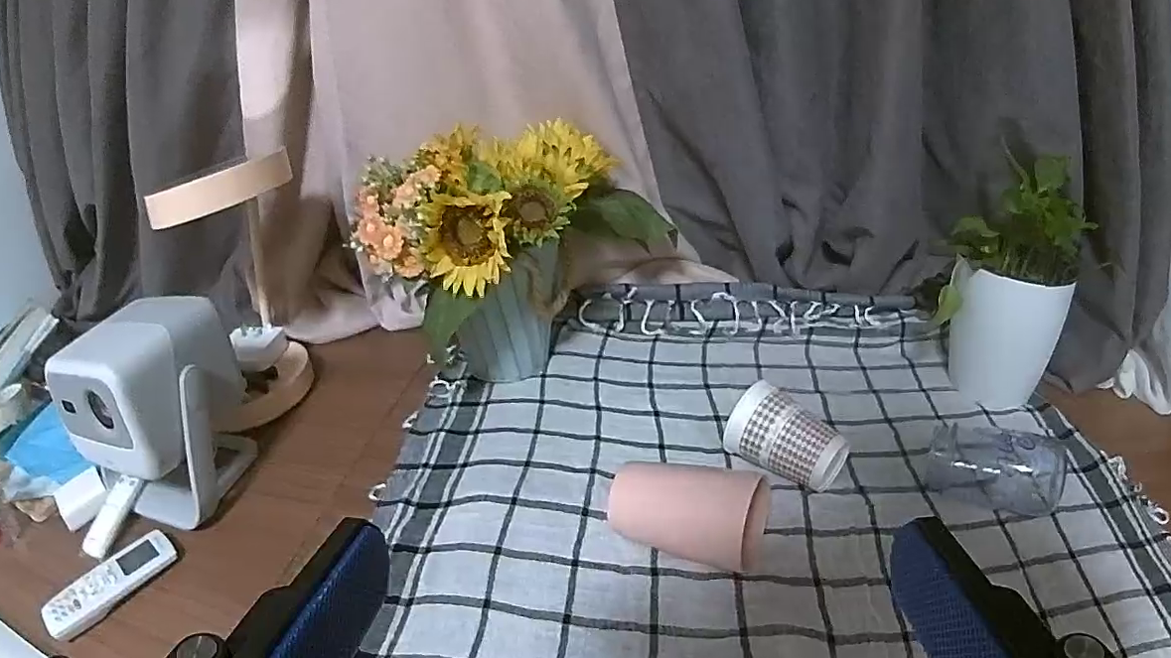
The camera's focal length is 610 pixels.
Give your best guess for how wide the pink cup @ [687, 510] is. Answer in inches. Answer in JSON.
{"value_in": 2.6}
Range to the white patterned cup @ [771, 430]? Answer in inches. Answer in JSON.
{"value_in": 19.5}
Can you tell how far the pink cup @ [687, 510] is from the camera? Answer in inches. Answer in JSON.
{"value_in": 16.1}
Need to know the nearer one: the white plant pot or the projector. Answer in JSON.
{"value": "projector"}
